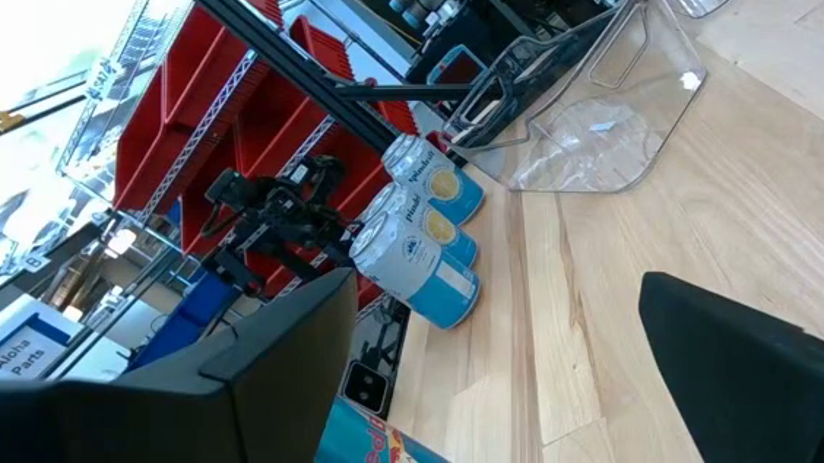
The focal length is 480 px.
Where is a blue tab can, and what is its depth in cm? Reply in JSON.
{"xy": [398, 200], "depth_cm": 48.6}
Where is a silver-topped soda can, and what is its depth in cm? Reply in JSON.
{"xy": [403, 260], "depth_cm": 42.8}
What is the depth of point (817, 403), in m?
0.061
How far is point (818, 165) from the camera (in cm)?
26.1
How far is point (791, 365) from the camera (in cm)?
6.5
